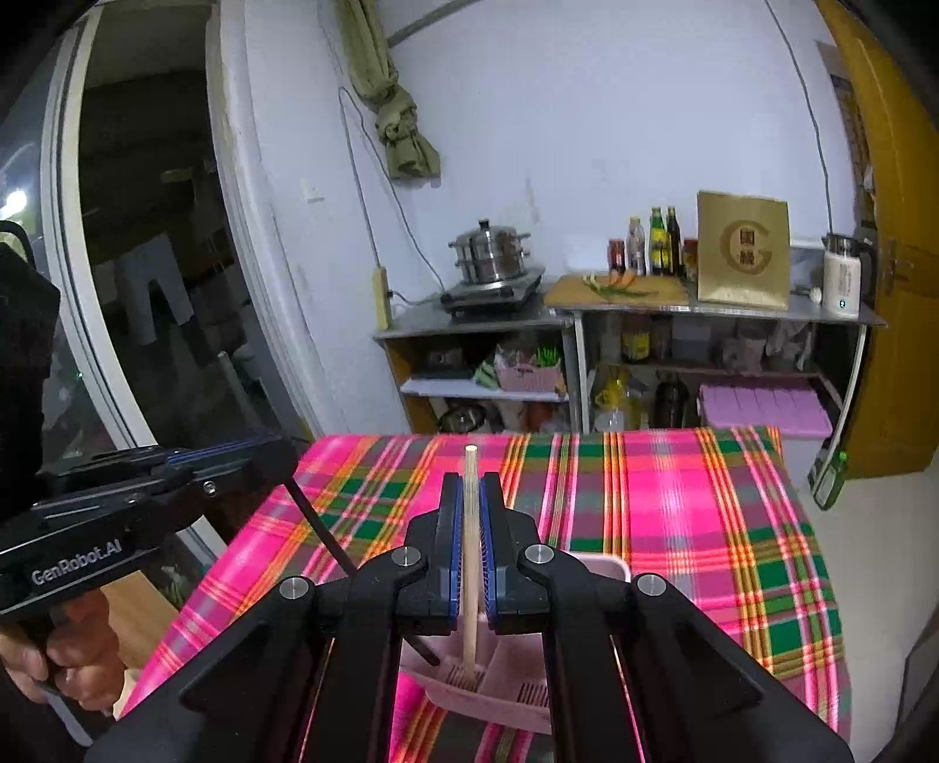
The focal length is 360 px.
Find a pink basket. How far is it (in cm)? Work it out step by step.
Position in the image: (523, 377)
Endpoints: (499, 382), (563, 377)
Apparent size = √((563 − 499)² + (382 − 377)²) = 64 px
True size ≈ 22.4 cm
Depth = focal length × true size ÷ apparent size = 360 × 22.4 ÷ 64 = 126.0 cm
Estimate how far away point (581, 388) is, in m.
1.14
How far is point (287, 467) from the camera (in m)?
0.13
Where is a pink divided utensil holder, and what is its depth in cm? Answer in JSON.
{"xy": [484, 698], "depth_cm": 15.3}
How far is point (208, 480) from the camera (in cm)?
9.5
